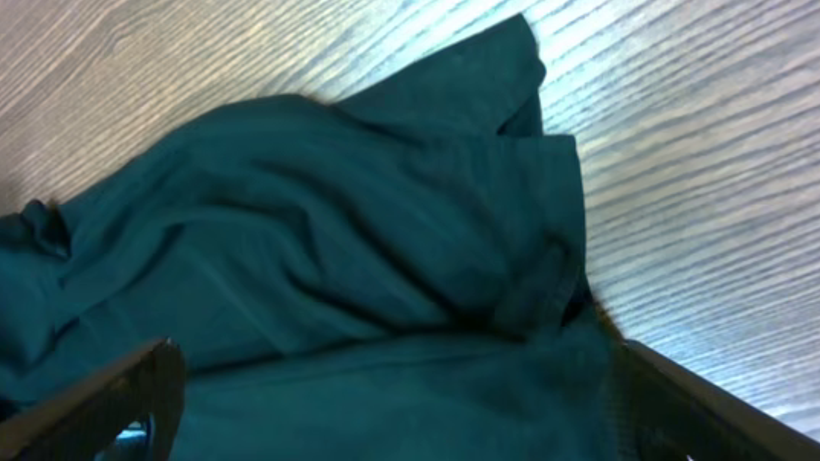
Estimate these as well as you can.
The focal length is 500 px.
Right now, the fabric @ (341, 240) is 20.7 centimetres from the gripper tips.
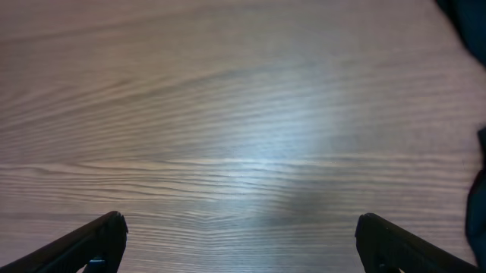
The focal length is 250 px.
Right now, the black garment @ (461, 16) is 35.2 centimetres from the gripper tips.
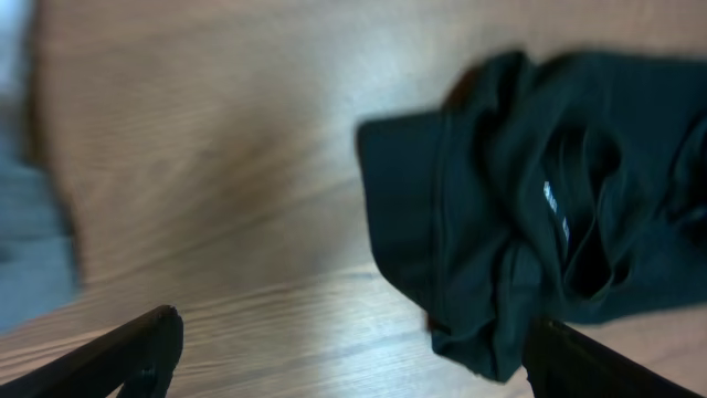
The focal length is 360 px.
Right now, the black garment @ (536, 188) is 21.2 centimetres from the gripper tips.
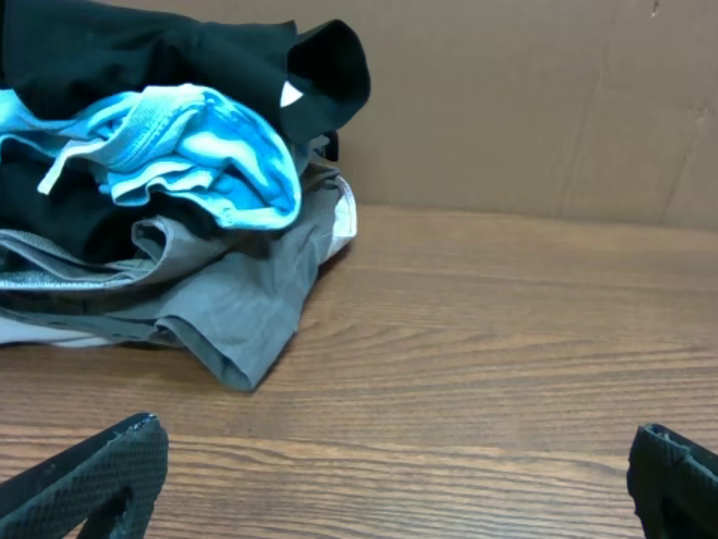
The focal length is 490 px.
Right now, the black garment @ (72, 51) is 30.5 centimetres from the gripper tips.
